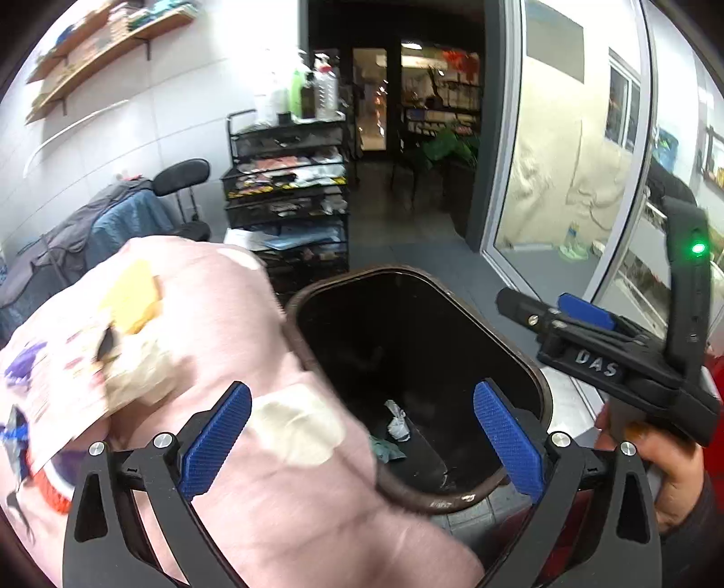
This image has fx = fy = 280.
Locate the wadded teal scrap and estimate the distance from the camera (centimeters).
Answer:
(385, 450), 45.3 cm
